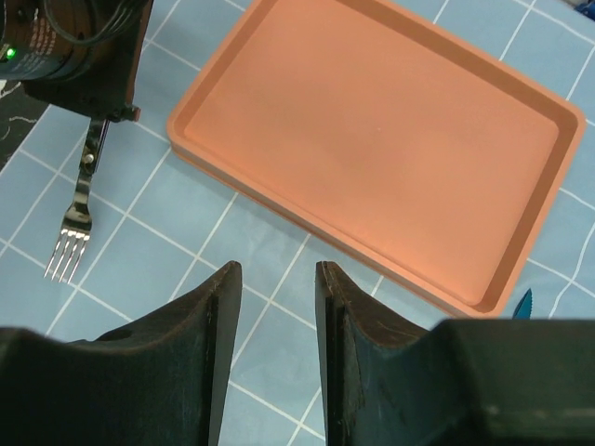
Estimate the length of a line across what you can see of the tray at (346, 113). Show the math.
Real span ≈ 33.9 cm
Edge pixels: (224, 42), (540, 225)
Span in the image = √((540 − 224)² + (225 − 42)²) = 365 px
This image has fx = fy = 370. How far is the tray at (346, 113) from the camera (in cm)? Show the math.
Distance from the camera = focal length × real span / span in the image = 370 × 33.9 / 365 = 34.4 cm
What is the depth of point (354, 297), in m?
0.10
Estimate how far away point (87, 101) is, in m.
0.23
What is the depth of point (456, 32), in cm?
38.7
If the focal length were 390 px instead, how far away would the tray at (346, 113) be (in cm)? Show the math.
Distance from the camera = focal length × real span / span in the image = 390 × 33.9 / 365 = 36.2 cm
